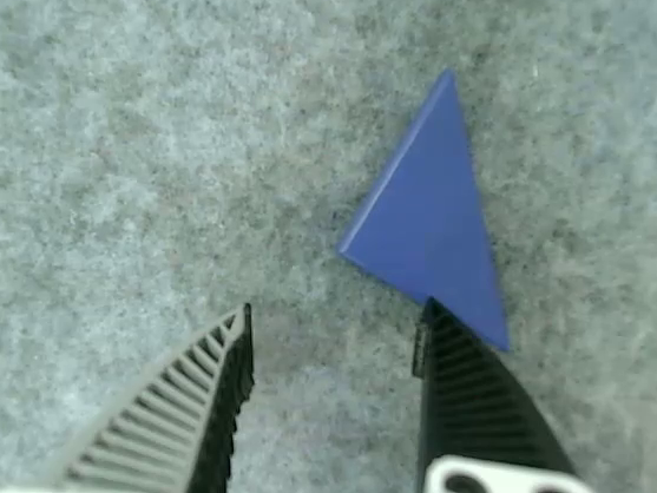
Operator: How far off is the dark-blue triangle at (429, 221) from whoever took this picture (inches)?
Robot: 4.9 inches
Operator: Tell me if the surface at (110, 87) is beyond 3 inches from the camera. (Y/N)
Robot: Y
Operator: Please report the distance between the lens and the surface at (648, 56). [inches]
Robot: 5.3 inches
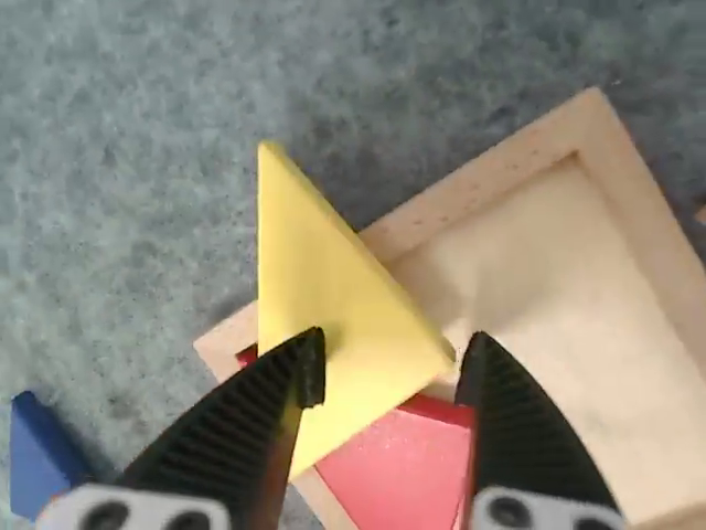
Operator: How far off is the surface at (421, 147) from whoever took this picture (inches)?
Robot: 4.8 inches
Operator: Tell me if the surface at (114, 436) is beyond 10 inches from the camera. (Y/N)
Robot: N
Operator: Please report the distance between the lens and the red triangle at (397, 474). [inches]
Robot: 5.5 inches
